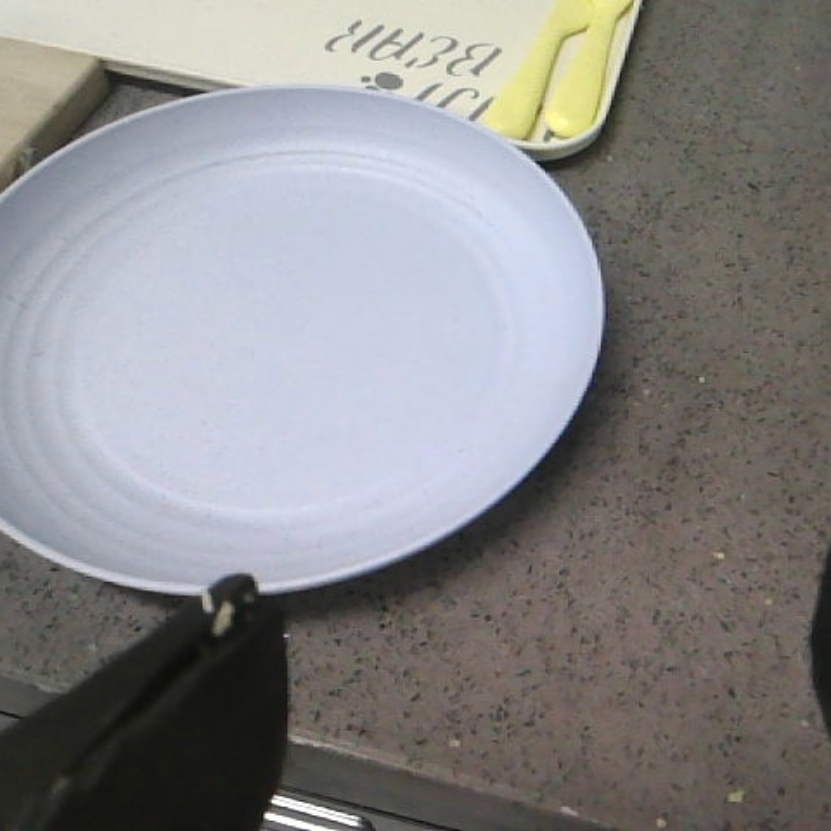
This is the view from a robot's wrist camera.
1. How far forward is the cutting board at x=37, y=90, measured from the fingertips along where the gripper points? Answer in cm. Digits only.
29.1
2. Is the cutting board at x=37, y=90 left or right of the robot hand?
left
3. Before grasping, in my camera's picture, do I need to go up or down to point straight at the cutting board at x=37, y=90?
up
